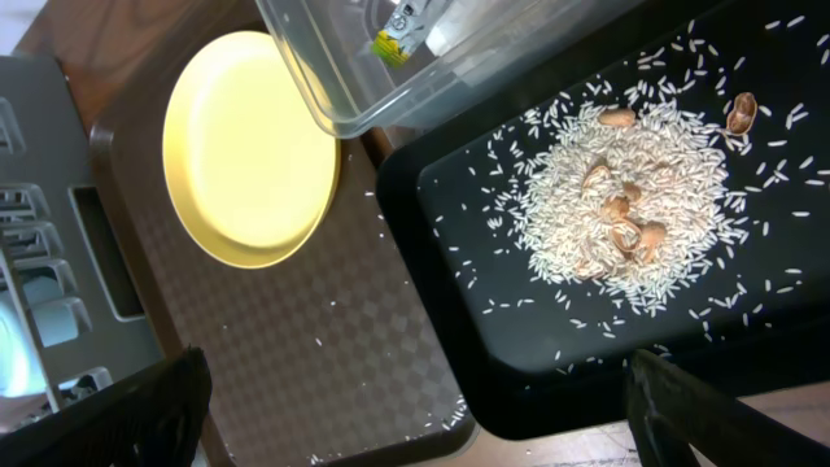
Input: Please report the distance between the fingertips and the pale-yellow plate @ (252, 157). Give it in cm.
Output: 30.4 cm.
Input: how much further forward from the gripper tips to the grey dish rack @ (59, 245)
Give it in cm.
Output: 27.8 cm.
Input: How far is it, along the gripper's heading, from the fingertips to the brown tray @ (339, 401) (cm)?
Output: 18.1 cm.
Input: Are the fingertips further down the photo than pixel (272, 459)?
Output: No.
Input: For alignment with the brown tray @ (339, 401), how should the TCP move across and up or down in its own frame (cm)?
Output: Left 6.0 cm, down 19.6 cm.
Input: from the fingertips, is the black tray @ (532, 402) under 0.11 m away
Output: No.
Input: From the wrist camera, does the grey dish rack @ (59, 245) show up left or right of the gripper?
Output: Left.
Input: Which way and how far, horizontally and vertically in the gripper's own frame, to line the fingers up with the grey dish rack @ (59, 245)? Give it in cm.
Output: Left 33.5 cm, down 10.4 cm.
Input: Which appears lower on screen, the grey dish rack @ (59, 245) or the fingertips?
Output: The fingertips.
